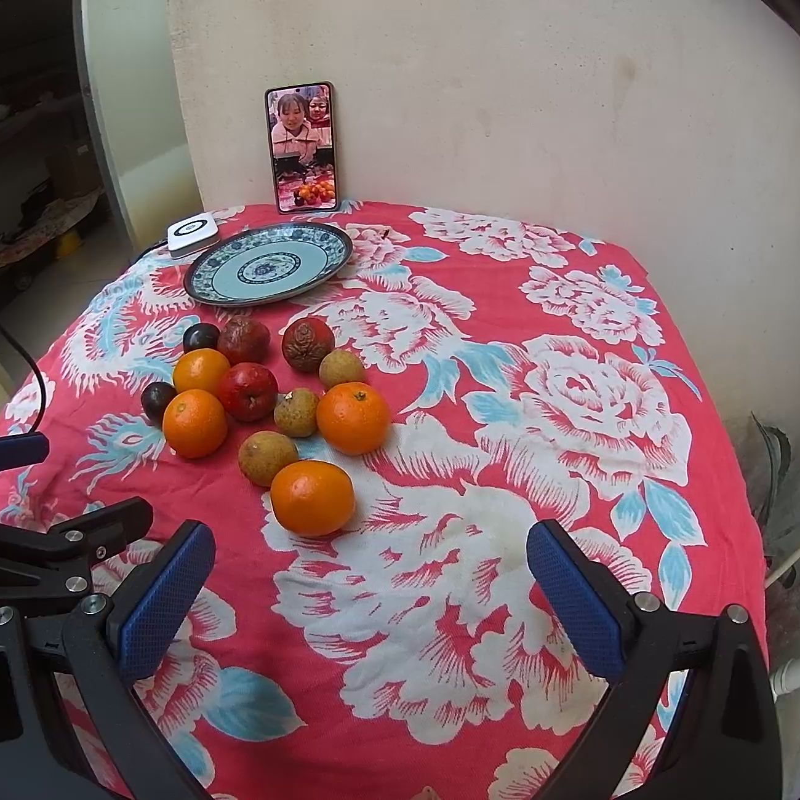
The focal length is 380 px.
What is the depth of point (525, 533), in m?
0.151
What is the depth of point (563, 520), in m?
0.152
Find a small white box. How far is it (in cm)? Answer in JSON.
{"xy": [192, 234], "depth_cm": 35.1}
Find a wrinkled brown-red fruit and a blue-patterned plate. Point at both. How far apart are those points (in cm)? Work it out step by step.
Wrinkled brown-red fruit: at (308, 340), depth ~ 20.0 cm
Blue-patterned plate: at (274, 262), depth ~ 31.2 cm
Gap across the image ~ 11.0 cm
Depth gap = 31.2 - 20.0 = 11.2 cm
Straight-line distance = sqrt(gap across the image**2 + depth gap**2) = sqrt(11.0**2 + 11.2**2) = 15.7 cm
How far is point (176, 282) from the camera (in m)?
0.311
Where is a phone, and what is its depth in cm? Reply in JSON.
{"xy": [298, 112], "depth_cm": 31.1}
